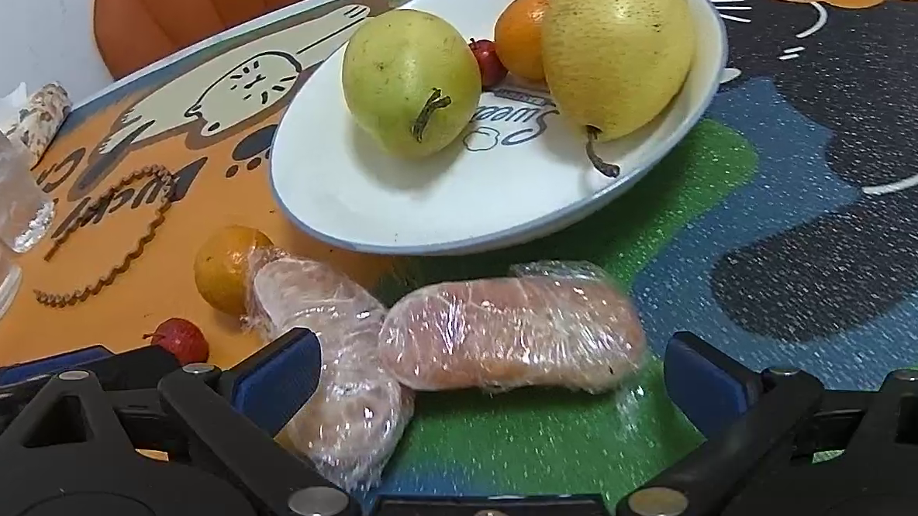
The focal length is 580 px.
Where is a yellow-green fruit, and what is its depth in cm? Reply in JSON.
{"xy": [410, 75], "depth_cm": 23.0}
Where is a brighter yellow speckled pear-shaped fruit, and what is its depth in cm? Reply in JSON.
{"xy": [617, 29], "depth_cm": 20.0}
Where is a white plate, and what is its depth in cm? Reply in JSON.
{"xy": [518, 177], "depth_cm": 23.9}
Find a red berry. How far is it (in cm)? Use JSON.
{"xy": [177, 337], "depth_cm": 21.8}
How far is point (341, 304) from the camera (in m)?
0.188
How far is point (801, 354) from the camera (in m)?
0.152
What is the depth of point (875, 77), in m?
0.219
